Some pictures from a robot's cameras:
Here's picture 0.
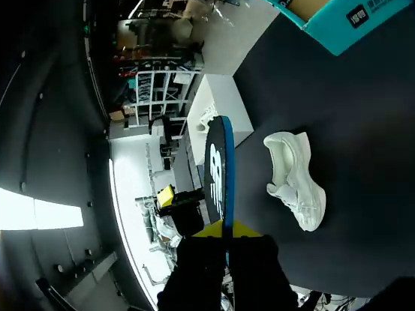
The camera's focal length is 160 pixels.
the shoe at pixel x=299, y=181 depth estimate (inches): 12.6
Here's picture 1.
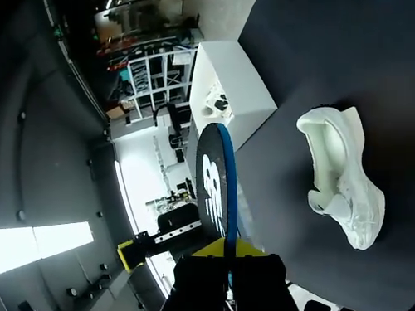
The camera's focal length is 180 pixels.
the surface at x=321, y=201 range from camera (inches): 8.2
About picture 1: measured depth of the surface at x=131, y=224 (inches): 164.1
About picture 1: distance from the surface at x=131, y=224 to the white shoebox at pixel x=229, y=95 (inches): 187.4
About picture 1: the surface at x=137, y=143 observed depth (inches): 186.8
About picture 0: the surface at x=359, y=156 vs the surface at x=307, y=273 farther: surface at x=307, y=273
